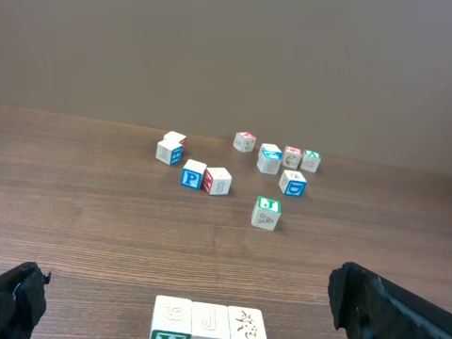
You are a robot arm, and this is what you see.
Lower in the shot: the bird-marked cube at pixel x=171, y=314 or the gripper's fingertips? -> In the shot, the bird-marked cube at pixel x=171, y=314 appears lower than the gripper's fingertips.
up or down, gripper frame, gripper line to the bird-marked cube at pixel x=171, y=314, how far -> Moving 5.3 inches down aligns it.
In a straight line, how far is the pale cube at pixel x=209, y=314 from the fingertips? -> It's 6.8 inches.
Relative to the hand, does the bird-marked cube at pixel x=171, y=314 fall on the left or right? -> Left for the bird-marked cube at pixel x=171, y=314.
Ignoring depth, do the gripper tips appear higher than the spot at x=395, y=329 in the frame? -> Yes.
